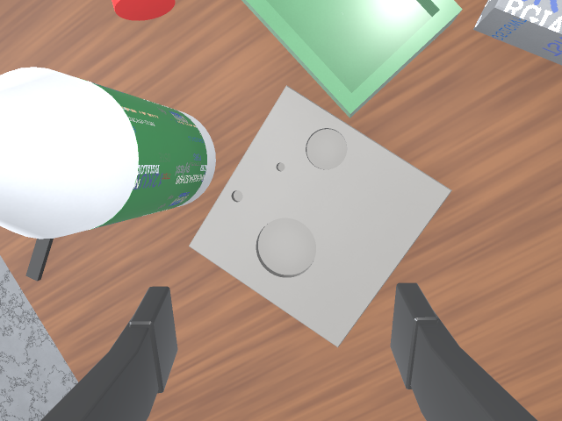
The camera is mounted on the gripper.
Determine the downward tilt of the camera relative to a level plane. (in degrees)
79
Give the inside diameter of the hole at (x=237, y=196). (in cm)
0.6
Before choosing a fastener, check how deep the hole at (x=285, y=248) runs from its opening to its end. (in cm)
0.5
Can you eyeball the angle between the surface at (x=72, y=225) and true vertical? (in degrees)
26
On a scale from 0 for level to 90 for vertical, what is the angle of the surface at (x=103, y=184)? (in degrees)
63
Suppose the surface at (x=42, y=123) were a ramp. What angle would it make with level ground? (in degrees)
63
